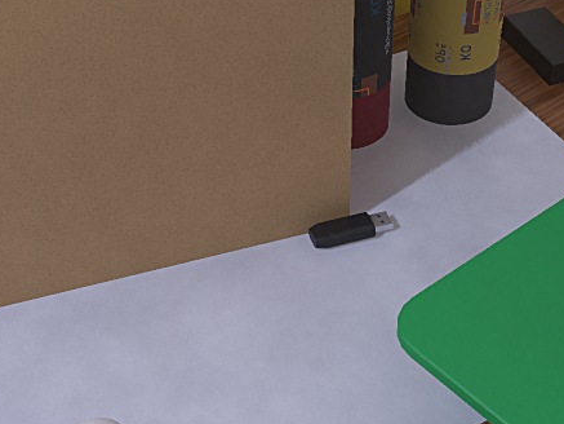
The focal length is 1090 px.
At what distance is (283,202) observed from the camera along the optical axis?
62.6cm

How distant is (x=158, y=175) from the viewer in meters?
0.58

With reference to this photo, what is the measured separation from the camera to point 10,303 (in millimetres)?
609

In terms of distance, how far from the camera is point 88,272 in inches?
24.12

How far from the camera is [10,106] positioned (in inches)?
20.92

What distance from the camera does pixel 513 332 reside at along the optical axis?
1.623 ft

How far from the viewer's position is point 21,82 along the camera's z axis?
525mm

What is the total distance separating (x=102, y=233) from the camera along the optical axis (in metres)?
0.60
